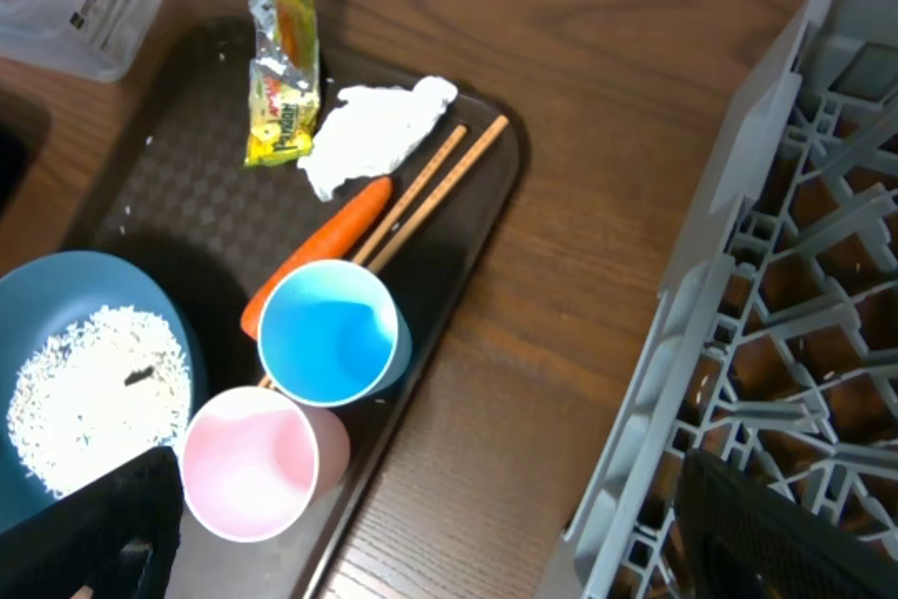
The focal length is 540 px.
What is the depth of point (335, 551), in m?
0.34
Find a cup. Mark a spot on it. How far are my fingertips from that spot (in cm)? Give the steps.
Where the fingertips would meet: pixel (434, 495), depth ≈ 9.5 cm
Cup: pixel (265, 450), depth ≈ 29.4 cm
Forward = object depth − fingertip depth = 29.4 − 9.5 = 19.9 cm
Right of the fingertips ≈ -9.3 cm
Down from the fingertips ≈ 4.9 cm
Distance = √(forward² + right² + down²) = √(19.9² + (-9.3)² + 4.9²) = 22.5 cm
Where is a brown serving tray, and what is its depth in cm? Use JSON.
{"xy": [205, 218], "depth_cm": 40.3}
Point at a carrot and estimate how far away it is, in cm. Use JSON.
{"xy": [338, 233], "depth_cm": 35.8}
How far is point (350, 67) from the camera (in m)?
0.41
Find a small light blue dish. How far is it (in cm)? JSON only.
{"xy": [47, 297], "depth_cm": 38.7}
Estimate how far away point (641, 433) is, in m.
0.24
